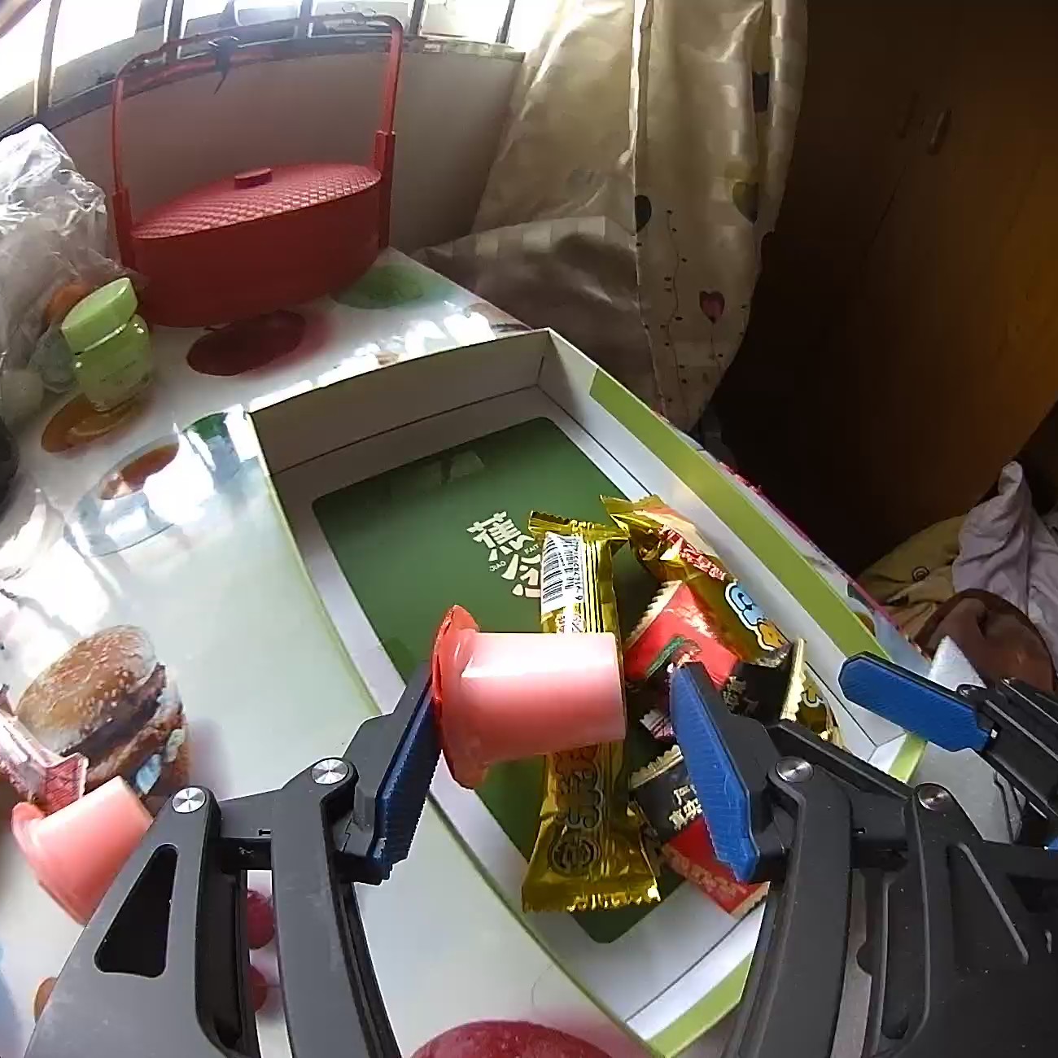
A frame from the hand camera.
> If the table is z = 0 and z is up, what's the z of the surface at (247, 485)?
0.000m.
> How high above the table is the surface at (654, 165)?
0.094m.
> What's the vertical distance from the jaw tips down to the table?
0.031m.
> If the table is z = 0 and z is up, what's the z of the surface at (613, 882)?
0.018m.
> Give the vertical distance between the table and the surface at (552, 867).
0.016m.
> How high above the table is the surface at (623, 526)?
0.020m.
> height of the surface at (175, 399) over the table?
0.000m.
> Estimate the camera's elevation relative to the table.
0.153m.
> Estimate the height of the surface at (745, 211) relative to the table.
0.075m.
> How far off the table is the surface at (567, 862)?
0.017m.
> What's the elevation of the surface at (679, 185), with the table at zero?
0.078m.
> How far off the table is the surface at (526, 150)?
0.070m.
